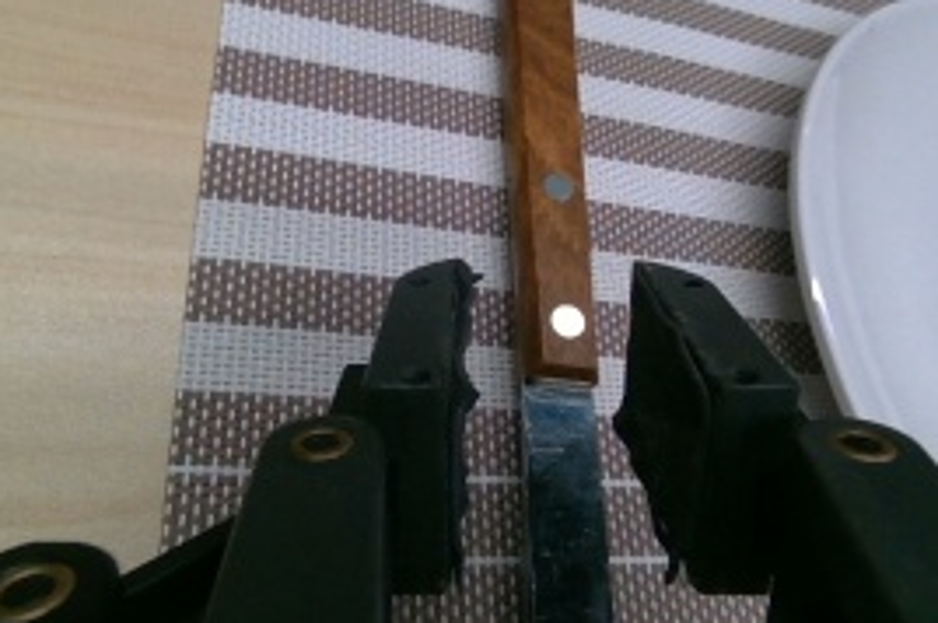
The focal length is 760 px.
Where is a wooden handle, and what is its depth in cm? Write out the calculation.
Location: (544, 155)
Endpoints: (509, 174), (583, 169)
Size in pixels = sqrt((583 - 509)**2 + (174 - 169)**2) = 74 px
Real size ~ 1.4 cm
Depth = focal length * real size / size in pixels = 760 * 1.4 / 74 = 14.4 cm
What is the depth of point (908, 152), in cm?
18.7
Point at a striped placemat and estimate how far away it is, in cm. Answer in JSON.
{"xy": [348, 194], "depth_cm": 13.8}
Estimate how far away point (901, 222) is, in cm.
17.7
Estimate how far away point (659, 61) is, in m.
0.182
